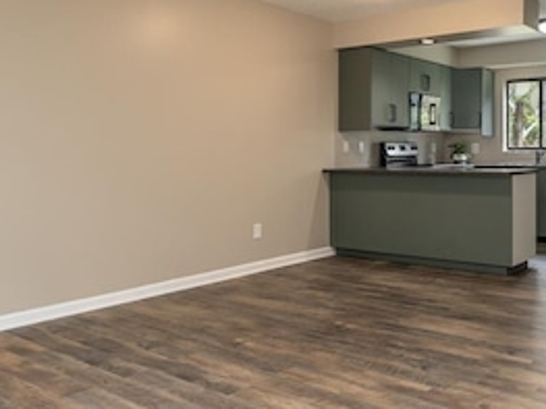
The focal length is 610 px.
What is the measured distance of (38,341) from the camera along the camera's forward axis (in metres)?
3.57

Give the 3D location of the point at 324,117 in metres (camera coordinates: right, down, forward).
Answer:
(0.55, -0.91, 6.19)

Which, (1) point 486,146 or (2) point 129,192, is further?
(1) point 486,146

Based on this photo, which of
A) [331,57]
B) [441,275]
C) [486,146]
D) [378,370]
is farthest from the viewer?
[486,146]

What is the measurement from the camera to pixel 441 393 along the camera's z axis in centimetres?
269

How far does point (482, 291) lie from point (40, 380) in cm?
315

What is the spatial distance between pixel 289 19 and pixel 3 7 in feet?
9.05

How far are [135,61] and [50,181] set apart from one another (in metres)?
1.07

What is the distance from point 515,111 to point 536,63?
2.41 ft

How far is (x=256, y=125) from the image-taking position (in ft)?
17.7

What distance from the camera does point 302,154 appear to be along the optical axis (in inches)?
233

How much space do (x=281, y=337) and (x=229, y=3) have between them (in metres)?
2.93

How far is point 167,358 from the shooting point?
3239mm

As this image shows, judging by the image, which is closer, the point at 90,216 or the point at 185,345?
the point at 185,345

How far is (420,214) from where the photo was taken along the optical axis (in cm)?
557

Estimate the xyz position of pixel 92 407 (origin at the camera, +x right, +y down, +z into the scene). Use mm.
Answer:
(-741, 835, 2638)

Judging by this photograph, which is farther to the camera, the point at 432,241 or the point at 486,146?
the point at 486,146

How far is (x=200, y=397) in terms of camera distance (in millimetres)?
2714

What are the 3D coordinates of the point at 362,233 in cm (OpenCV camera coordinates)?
(90, 27, 601)

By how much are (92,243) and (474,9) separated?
3716 mm

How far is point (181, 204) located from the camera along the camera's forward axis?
4807 mm

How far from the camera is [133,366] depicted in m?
3.12

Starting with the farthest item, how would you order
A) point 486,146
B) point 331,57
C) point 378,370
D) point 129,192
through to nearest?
point 486,146, point 331,57, point 129,192, point 378,370
